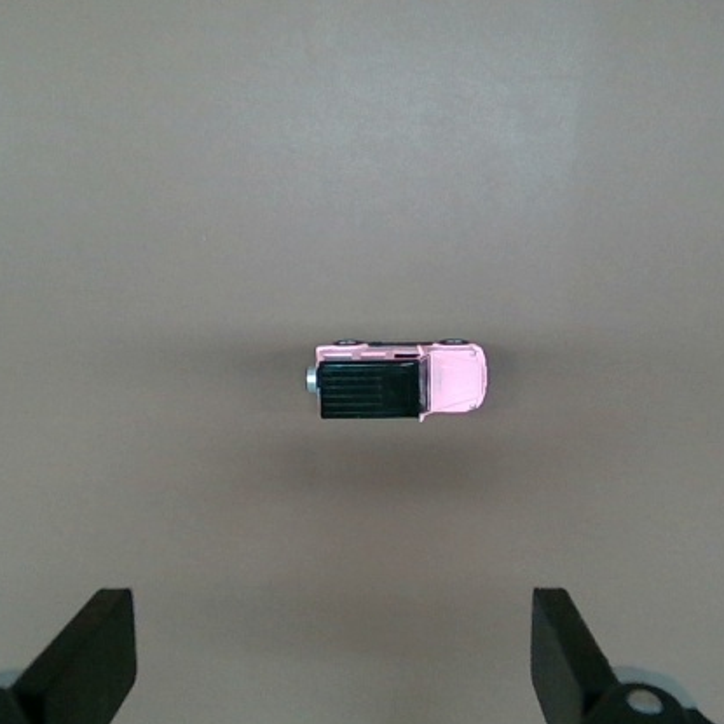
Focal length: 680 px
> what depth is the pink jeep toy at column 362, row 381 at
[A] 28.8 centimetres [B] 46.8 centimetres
[B]
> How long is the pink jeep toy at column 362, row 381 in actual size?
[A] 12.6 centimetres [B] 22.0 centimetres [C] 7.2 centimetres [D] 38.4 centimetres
[A]
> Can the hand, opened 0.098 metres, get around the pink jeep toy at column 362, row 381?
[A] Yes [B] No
[A]
